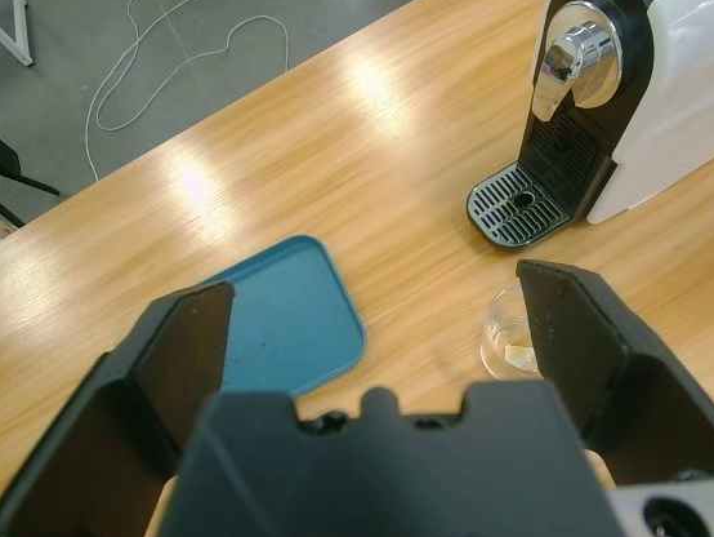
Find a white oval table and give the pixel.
I can't answer that: there isn't a white oval table in the photo.

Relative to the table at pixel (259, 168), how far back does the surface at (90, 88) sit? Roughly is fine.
150 cm, approximately.

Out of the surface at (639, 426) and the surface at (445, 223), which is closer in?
the surface at (639, 426)

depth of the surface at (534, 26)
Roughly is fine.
Depth: 51 cm.

